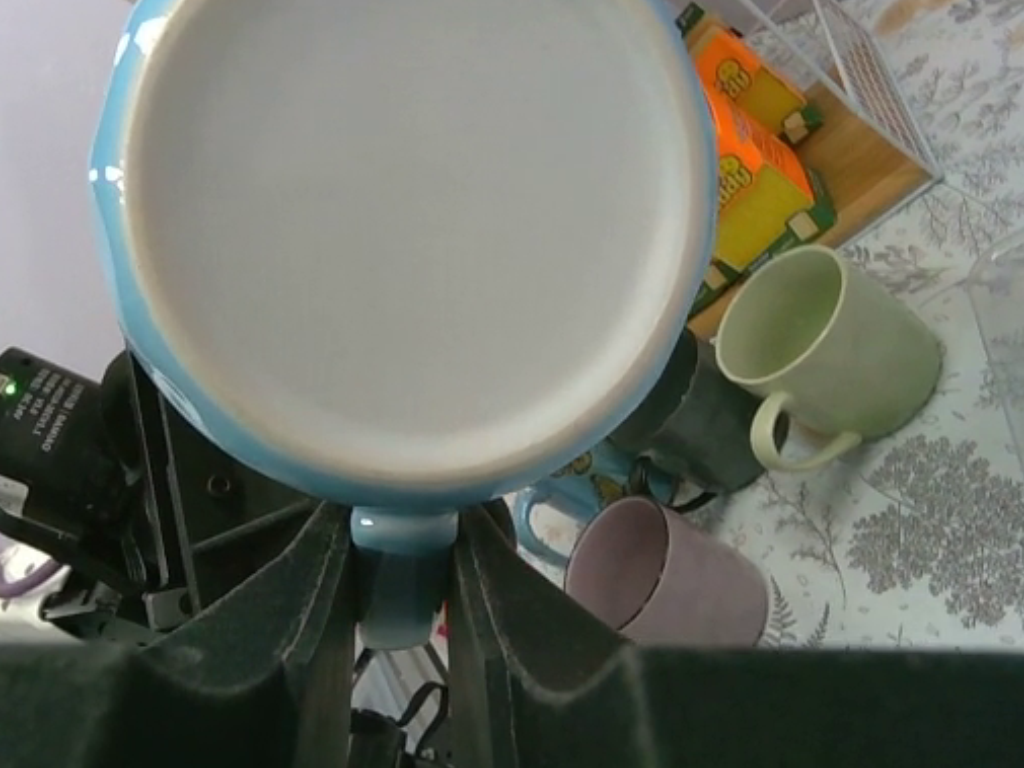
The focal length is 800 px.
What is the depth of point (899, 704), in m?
0.032
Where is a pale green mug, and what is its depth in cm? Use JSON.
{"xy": [828, 365], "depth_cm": 41.6}
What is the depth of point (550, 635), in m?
0.081
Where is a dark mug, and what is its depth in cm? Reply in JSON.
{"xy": [676, 426], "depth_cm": 48.9}
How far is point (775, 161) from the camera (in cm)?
53.8
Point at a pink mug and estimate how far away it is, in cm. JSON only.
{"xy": [666, 580], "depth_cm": 43.7}
